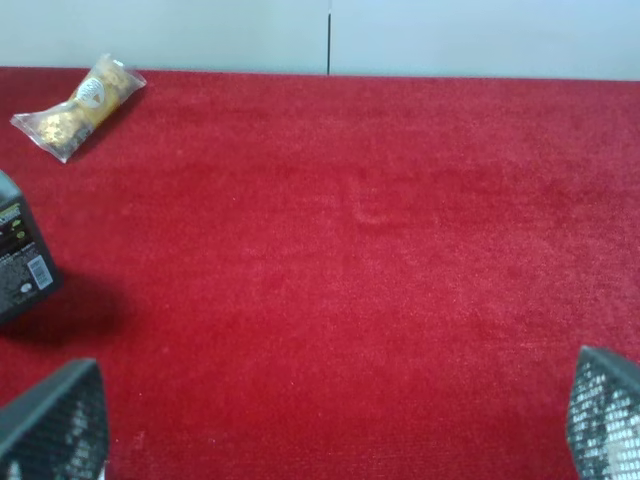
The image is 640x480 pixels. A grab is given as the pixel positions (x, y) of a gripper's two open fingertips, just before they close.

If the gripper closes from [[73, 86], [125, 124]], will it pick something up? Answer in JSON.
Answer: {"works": true}

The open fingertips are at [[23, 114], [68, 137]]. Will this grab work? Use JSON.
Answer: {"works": false, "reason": "finger_hits_object"}

